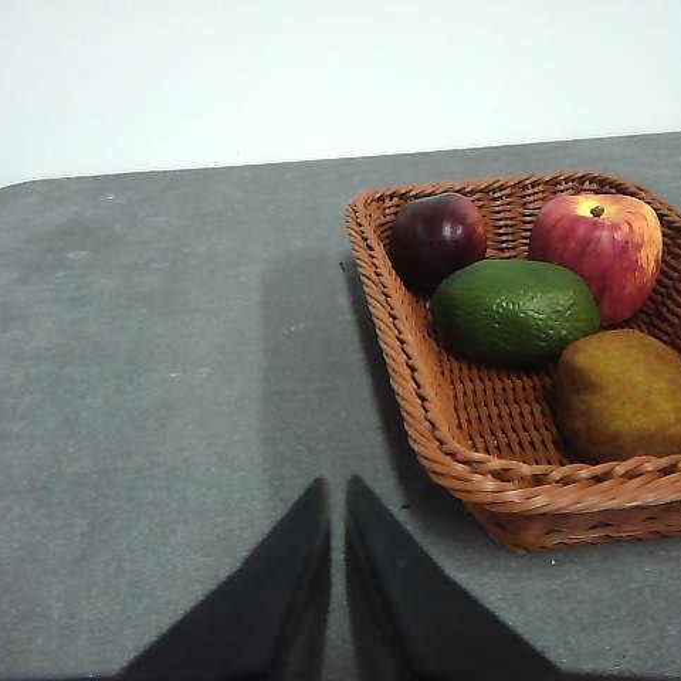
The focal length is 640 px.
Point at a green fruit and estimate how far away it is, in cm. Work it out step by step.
Position in the image: (500, 311)
Opposite edges: (432, 312), (598, 312)
Span in pixels = 598 - 432 = 166 px
Real span ≈ 8.3 cm
Distance = focal length × real span / span in pixels = 640 × 8.3 / 166 = 32.0 cm
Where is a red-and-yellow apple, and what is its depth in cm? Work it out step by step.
Position in the image: (600, 234)
Opposite edges: (552, 198), (651, 288)
Span in pixels = √((651 - 552)² + (288 - 198)²) = 134 px
Real span ≈ 7.3 cm
Distance = focal length × real span / span in pixels = 640 × 7.3 / 134 = 34.9 cm
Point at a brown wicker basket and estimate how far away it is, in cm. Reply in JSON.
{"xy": [480, 424], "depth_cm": 30.6}
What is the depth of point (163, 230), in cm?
55.9
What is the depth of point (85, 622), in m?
0.237
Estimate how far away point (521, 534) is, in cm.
23.1
